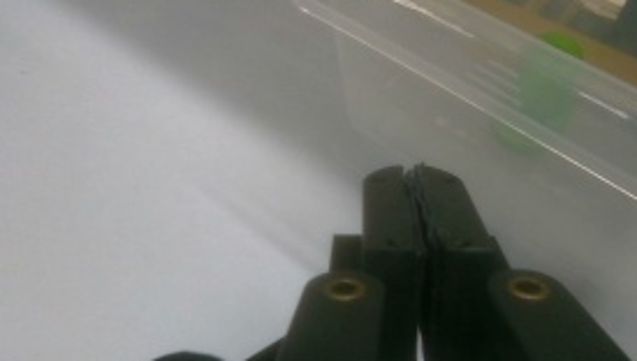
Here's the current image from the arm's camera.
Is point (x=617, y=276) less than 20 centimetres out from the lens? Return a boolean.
true
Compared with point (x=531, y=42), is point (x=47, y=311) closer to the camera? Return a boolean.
false
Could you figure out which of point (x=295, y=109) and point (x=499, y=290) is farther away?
point (x=295, y=109)
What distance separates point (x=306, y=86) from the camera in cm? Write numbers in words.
twenty-three centimetres
